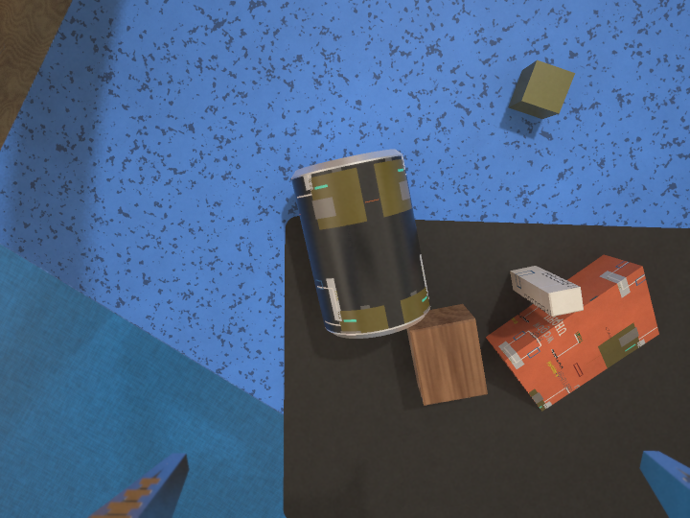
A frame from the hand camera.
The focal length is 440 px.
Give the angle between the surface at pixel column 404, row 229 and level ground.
49 deg
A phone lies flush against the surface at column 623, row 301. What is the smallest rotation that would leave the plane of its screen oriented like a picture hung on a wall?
60 deg
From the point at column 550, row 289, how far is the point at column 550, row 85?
132 millimeters
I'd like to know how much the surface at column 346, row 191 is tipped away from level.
3 deg
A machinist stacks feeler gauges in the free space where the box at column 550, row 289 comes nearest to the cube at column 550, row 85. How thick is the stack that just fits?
106 millimeters
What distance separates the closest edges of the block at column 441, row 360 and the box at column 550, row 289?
39 millimeters
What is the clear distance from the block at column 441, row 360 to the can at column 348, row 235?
12 millimeters
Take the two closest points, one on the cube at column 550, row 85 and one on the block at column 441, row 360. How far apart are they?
145 millimeters
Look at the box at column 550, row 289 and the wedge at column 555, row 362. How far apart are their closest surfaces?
11 millimeters
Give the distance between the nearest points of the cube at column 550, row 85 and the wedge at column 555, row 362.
111 millimeters
